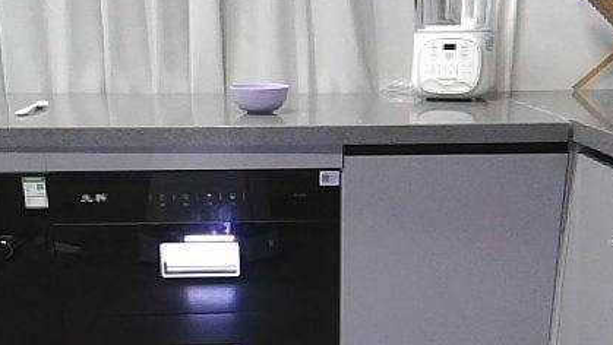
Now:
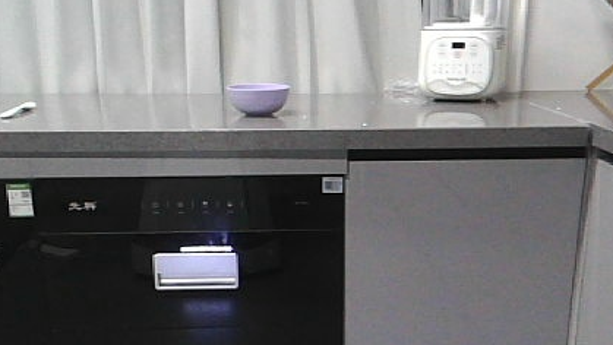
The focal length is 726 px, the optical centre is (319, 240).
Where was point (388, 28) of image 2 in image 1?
[383, 31]
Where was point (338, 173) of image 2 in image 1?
[334, 167]
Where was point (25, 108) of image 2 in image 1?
[38, 107]
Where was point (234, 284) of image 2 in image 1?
[236, 272]
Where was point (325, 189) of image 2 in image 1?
[322, 182]
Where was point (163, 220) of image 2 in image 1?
[169, 211]
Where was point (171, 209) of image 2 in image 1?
[177, 201]
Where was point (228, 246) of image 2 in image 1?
[231, 235]
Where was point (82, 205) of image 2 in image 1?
[93, 197]
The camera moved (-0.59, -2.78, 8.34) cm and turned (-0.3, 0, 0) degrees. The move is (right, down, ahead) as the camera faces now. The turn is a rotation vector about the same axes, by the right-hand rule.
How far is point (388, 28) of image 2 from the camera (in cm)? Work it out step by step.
In image 1: (383, 31)
Lens distortion: small
With the camera's turn undone = (383, 31) rotated by (0.3, 0, 0) degrees = (383, 27)
Shift in x = 383 - 388 = -5 px, too small to triangulate
Estimated depth ≈ 193.3 cm
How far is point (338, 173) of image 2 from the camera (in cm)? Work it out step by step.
In image 1: (334, 167)
Lens distortion: small
With the camera's turn undone = (334, 167) rotated by (0.3, 0, 0) degrees = (334, 163)
Shift in y = 163 - 173 = -10 px
Pixels from centre = 163 - 240 = -77 px
Depth = (focal length × move down - pixels from centre × move ahead) / shift = (726 × (-2.78) - (-77) × 8.34) / (-10) = (-2018.28 - (-642.18)) / (-10) = -1376.1 / (-10) = 137.6 cm
